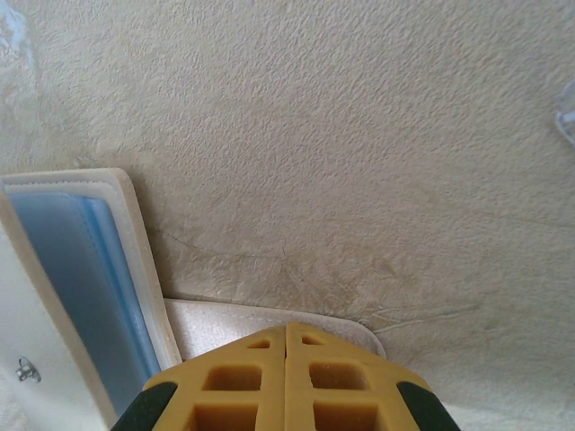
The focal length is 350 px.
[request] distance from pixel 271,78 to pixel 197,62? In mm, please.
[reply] 18 mm.
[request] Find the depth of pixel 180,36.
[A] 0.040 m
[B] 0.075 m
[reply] B
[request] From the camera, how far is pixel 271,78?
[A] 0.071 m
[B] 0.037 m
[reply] A
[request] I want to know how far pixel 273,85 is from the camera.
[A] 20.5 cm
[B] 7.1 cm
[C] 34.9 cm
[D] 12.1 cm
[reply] B
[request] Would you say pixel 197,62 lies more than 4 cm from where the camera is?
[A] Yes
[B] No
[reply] A
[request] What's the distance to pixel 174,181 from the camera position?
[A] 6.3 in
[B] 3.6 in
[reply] B
